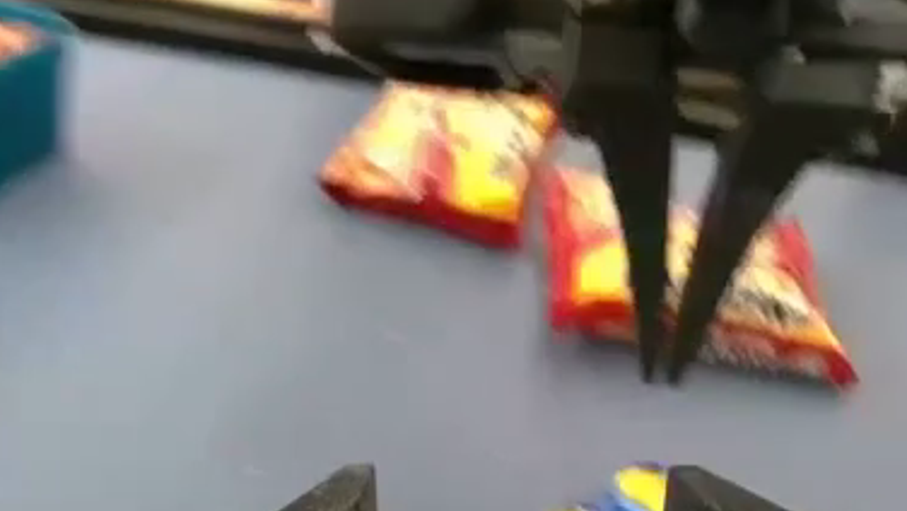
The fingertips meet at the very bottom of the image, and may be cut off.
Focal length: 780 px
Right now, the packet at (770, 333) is 26.6 centimeters from the gripper tips.
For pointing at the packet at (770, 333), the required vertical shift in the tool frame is down.
